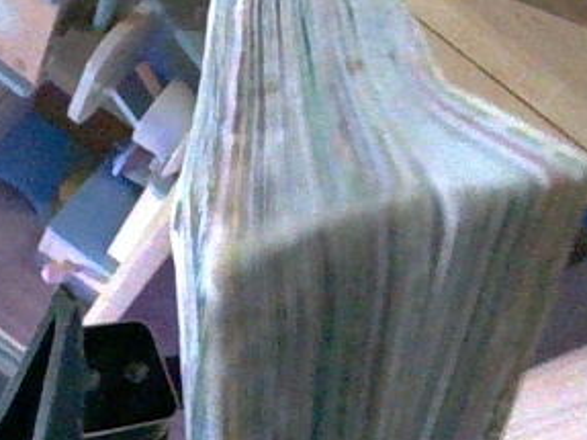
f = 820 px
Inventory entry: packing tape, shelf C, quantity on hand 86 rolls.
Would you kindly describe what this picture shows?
A blurry close-up shows a thick stack of pages, like the edge of a large book, with a dark gripper part at the lower left and a jumble of blue, white and brown items behind.
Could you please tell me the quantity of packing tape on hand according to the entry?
The entry lists 86 rolls of packing tape on hand.
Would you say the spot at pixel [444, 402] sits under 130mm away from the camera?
yep
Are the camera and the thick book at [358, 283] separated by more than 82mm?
nope
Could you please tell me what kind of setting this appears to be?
A cluttered indoor space
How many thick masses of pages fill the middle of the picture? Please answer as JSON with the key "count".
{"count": 1}
